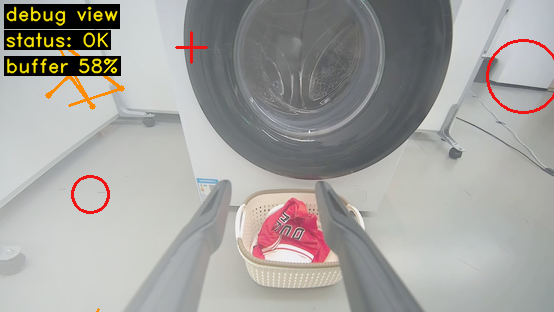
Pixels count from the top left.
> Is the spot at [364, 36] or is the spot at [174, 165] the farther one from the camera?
the spot at [174, 165]
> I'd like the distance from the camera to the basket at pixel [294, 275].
41.7 cm
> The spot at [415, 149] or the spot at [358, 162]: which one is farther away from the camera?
the spot at [415, 149]
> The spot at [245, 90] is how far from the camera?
50.8 cm
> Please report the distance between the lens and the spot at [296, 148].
51.4 cm
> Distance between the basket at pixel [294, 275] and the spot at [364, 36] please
50.0 cm
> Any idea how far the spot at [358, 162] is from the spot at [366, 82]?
16.9 cm
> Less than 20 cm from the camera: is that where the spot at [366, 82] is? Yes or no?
no
